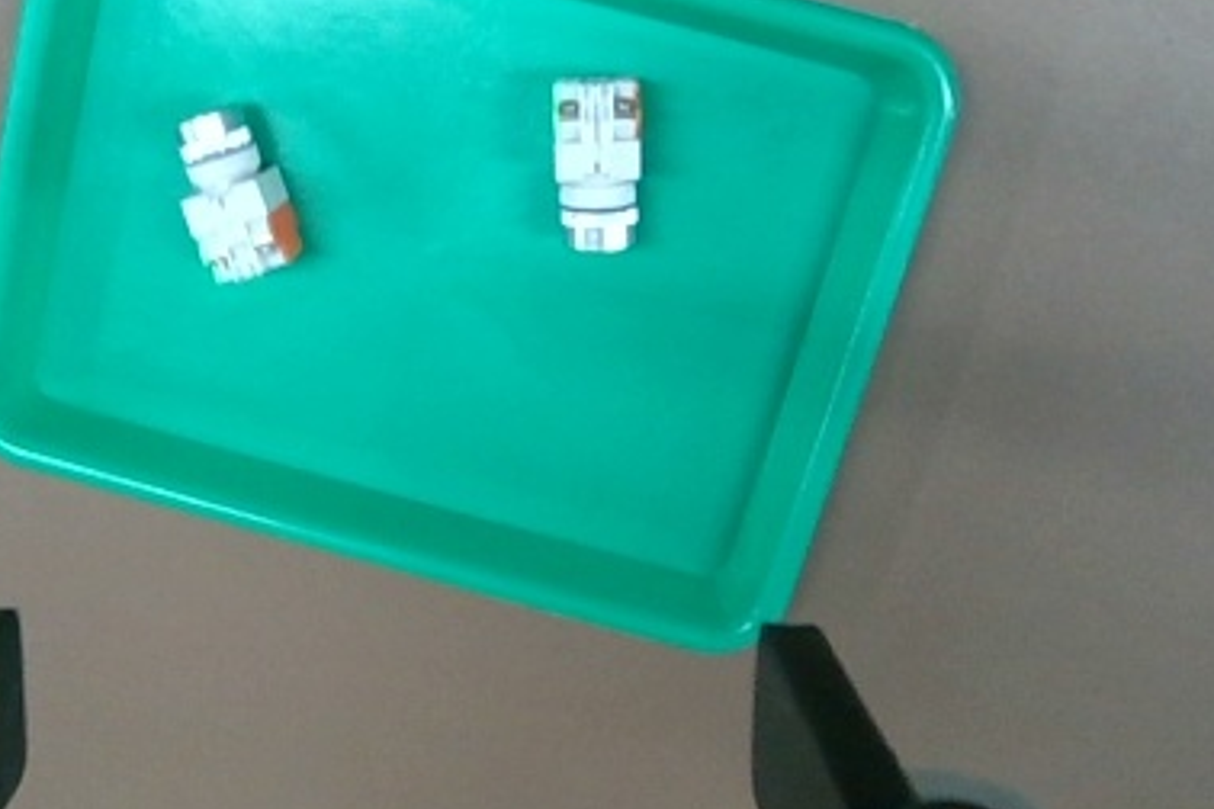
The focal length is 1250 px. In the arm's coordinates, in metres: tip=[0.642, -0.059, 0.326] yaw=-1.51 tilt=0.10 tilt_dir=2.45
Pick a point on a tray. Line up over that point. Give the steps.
Tray: pixel (399, 467)
Going straight down, the gripper lands at: (499, 250)
Gap right in the image ≈ -0.044 m
Gap up in the image ≈ -0.091 m
Image right, in the arm's axes = (cos(yaw), sin(yaw)) = (cos(-1.51), sin(-1.51)) = (0.061, -0.998)
Image up, in the arm's axes = (-sin(yaw), cos(yaw)) = (0.998, 0.061)
Move = gap right × image right + gap up × image up = -0.044 × (0.061, -0.998) + (-0.091) × (0.998, 0.061) = (-0.094, 0.038) m
Goal = tip + move = (0.642, -0.059) + (-0.094, 0.038) = (0.548, -0.021) m
Distance to move = √((-0.094)² + 0.038²) = 0.101 m
Already lined up (within 0.02 m)? 0.101 ≥ 0.02, so no
